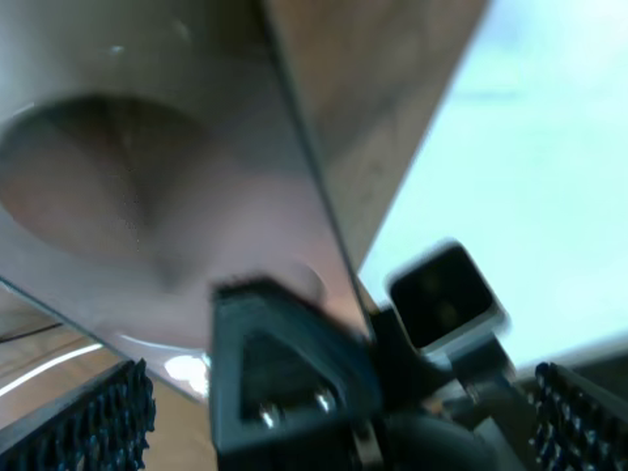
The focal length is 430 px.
(1) Let me know the depth of pixel (385,353). Answer in m.
Solution: 0.179 m from the camera.
(2) Judging from the image, how far is pixel (517,141) from pixel (394,318) in m?
Solution: Around 0.375 m, point to point.
(3) Figure out the depth difference between pixel (24,407) and the closer pixel (517,141)
Answer in m.
Solution: It's 0.244 m deeper.
(4) Compare pixel (394,318) with pixel (360,391): which one is closer to the camera?
Solution: Pixel (360,391), it seems.
(5) Find the real distance, not the image one, between pixel (24,407) and pixel (385,353). Answer in m.
Solution: My estimate is 0.754 m.
